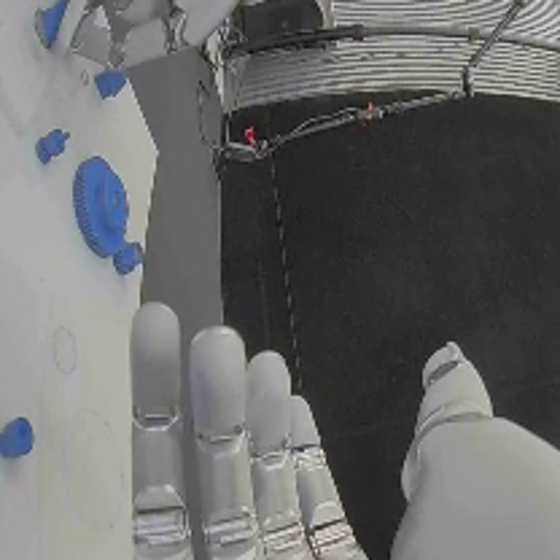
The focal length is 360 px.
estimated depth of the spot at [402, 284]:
949 millimetres
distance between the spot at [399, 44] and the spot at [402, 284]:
755 millimetres
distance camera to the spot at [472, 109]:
1097 millimetres
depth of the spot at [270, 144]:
751 millimetres
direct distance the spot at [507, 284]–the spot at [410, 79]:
655 millimetres
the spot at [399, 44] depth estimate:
1221 millimetres
